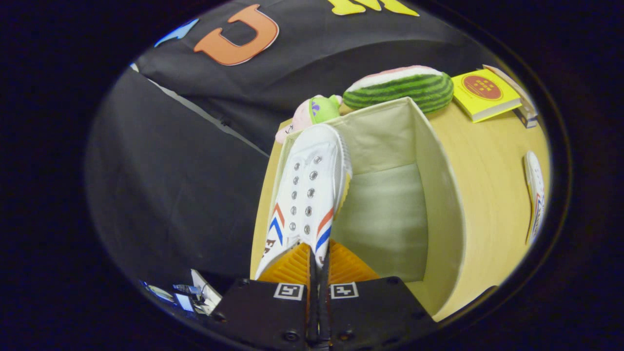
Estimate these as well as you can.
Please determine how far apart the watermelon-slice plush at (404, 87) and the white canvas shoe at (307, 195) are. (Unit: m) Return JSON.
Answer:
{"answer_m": 0.294}
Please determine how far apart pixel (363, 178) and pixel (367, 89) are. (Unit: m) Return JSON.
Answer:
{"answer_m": 0.214}
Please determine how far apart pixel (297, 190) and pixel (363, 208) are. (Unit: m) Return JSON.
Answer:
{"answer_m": 0.172}
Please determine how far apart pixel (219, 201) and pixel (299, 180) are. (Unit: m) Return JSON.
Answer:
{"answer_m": 0.719}
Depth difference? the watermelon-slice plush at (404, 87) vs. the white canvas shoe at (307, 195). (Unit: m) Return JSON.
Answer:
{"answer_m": 0.086}
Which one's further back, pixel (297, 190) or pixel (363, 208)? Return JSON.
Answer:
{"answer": "pixel (363, 208)"}
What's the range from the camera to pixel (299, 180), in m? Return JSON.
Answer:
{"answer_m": 0.145}
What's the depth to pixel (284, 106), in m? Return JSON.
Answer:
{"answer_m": 0.593}
